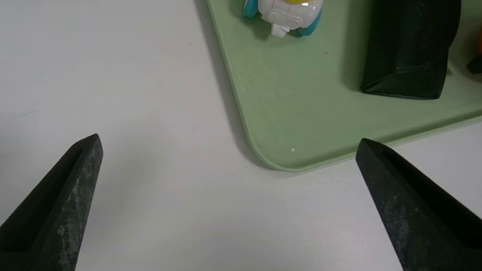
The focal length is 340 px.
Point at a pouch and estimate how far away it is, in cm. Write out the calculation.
Pixel: (410, 28)
Edges: (370, 23), (455, 34)
Apparent span = sqrt((455 - 370)**2 + (34 - 23)**2) = 86 px
Real span ~ 6.3 cm
Depth = focal length * real span / apparent span = 340 * 6.3 / 86 = 24.9 cm
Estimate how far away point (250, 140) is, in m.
0.255
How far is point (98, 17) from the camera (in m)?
0.258
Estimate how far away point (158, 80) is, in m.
0.258
